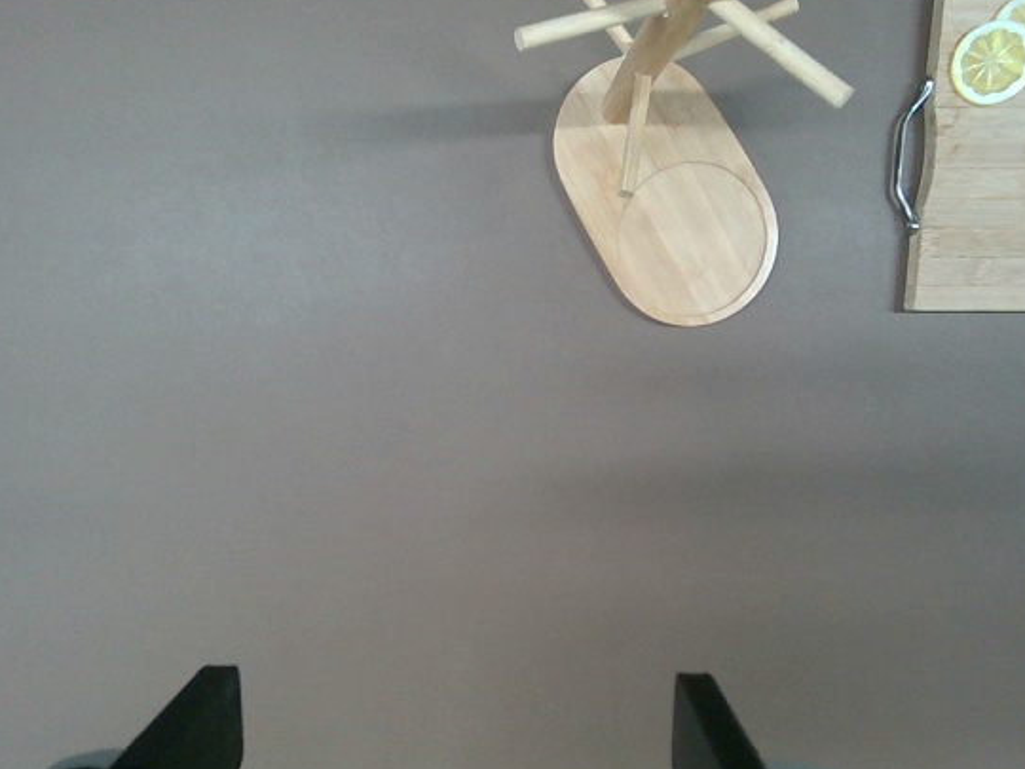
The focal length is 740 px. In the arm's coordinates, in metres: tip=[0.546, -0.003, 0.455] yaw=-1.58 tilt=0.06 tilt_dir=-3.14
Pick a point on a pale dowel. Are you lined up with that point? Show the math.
Pale dowel: at (595, 19)
Going straight down, the gripper lands at: (492, 428)
Offset right in the picture ≈ 0.056 m
Offset up in the picture ≈ 0.225 m
Picture right, in the arm's axes = (cos(yaw), sin(yaw)) = (cos(-1.58), sin(-1.58)) = (-0.009, -1.000)
Picture up, in the arm's axes = (-sin(yaw), cos(yaw)) = (1.000, -0.009)
Move = offset right × picture right + offset up × picture up = 0.056 × (-0.009, -1.000) + 0.225 × (1.000, -0.009) = (0.224, -0.058) m
New position = tip + move = (0.546, -0.003) + (0.224, -0.058) = (0.770, -0.061) m
Distance to move = √(0.224² + (-0.058)²) = 0.231 m
Lined up (within 0.02 m)? 0.231 ≥ 0.02, so no
